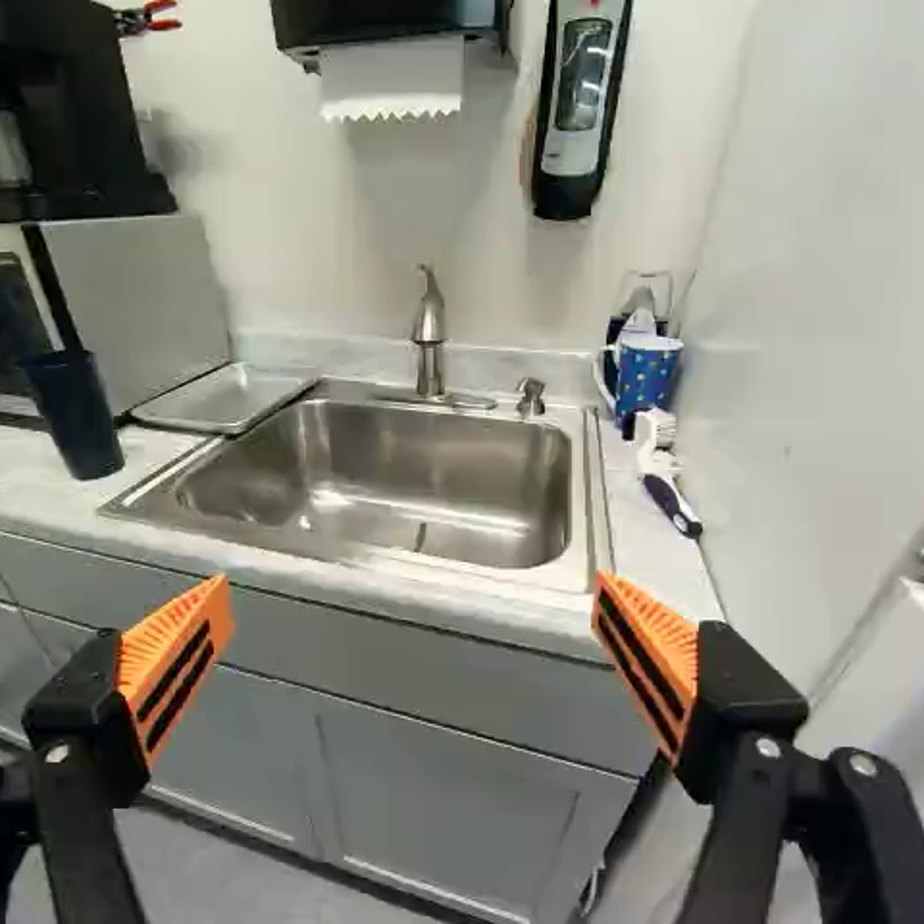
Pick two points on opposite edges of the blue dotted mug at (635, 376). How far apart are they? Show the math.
True size ≈ 13.1 cm
Edges: (627, 416), (645, 333)
Size in the image = √((645 − 627)² + (416 − 333)²) = 85 px
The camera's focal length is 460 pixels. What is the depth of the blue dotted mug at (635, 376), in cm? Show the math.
Depth = focal length × true size ÷ size in the image = 460 × 13.1 ÷ 85 = 70.9 cm
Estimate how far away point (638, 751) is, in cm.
47.4
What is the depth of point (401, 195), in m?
0.843
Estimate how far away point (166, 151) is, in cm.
91.0
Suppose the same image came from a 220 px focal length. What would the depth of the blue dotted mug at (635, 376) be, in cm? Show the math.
Depth = focal length × true size ÷ size in the image = 220 × 13.1 ÷ 85 = 33.9 cm
